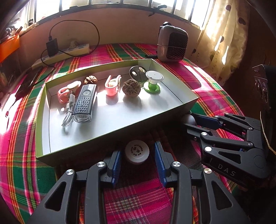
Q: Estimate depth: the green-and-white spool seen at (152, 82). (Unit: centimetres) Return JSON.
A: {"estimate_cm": 18.5}
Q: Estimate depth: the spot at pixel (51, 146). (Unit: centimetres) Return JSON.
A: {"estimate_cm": 10.7}
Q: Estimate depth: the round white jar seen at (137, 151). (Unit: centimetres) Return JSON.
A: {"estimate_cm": 11.0}
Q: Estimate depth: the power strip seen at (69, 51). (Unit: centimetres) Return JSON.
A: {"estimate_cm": 27.1}
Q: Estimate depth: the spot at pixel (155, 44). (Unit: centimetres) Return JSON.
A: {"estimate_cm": 48.5}
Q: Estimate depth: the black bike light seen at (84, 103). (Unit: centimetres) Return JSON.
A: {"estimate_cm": 13.2}
